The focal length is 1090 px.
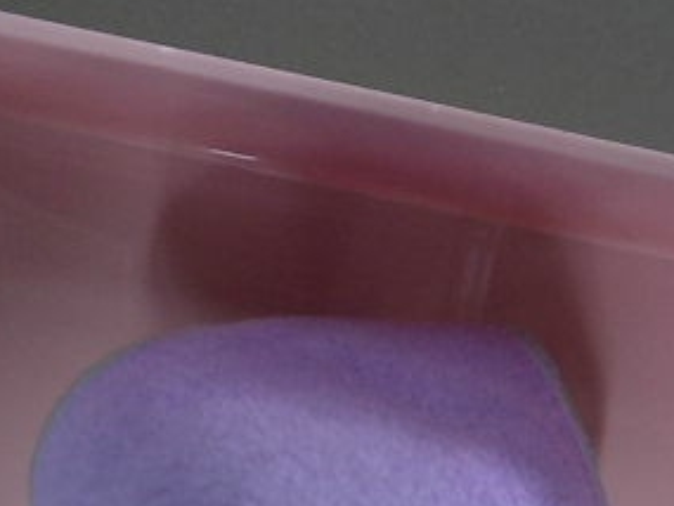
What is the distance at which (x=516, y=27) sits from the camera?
0.307 m

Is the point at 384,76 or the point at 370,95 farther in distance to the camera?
the point at 384,76

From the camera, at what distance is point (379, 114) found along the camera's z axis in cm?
20.3

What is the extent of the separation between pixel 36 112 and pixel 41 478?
0.107m

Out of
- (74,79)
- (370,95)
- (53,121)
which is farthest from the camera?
(53,121)

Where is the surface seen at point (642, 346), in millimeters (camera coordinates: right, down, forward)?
(84, 26, 305)

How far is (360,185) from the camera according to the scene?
0.980 ft

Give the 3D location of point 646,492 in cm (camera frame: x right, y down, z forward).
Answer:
(8.5, 6.6, 30.5)

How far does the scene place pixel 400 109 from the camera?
0.662ft

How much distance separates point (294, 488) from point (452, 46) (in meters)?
0.151

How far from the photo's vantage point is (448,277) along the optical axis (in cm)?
30.2

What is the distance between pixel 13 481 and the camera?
0.979ft

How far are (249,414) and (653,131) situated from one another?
0.513 ft

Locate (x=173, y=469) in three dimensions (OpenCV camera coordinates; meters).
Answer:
(-0.031, 0.041, 0.209)

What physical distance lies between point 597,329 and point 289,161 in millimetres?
97

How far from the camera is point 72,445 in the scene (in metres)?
0.230

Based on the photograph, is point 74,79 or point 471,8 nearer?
point 74,79

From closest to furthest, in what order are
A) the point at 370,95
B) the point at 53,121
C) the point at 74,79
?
the point at 370,95, the point at 74,79, the point at 53,121

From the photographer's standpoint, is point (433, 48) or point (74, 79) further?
point (433, 48)

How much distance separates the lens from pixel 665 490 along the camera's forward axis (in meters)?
0.305

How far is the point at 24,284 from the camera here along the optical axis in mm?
298

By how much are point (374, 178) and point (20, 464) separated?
0.407 ft

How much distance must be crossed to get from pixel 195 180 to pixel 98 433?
0.094m
